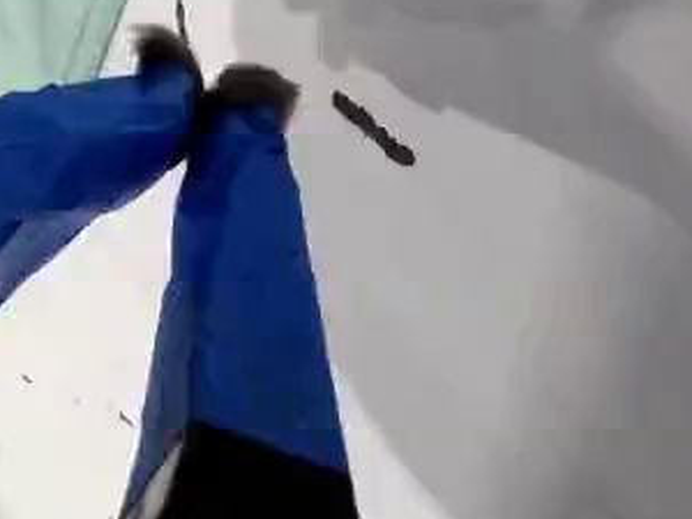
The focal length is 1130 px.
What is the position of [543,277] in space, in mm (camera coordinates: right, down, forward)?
(26, 2, 159)

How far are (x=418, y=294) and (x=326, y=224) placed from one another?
18 millimetres

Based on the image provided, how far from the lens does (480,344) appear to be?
0.170 meters

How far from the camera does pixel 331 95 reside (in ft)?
0.544

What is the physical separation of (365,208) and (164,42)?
0.044 metres

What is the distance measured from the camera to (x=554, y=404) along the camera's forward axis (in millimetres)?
167

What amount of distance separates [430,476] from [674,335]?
0.166 ft

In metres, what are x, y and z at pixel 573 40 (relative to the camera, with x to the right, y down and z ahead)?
(0.027, -0.027, 0.141)

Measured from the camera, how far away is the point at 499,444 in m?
0.176

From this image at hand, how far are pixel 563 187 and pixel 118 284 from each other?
3.82 inches

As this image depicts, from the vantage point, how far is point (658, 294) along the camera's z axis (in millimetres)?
151

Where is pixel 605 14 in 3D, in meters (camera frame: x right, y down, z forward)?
(0.030, -0.029, 0.137)

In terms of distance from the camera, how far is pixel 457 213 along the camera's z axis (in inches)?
6.39

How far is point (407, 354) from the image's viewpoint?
17.9 cm

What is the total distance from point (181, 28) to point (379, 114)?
38mm

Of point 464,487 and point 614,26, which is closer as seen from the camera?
point 614,26

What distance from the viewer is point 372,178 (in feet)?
0.552

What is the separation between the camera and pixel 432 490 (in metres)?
0.187

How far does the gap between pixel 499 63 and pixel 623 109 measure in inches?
0.66
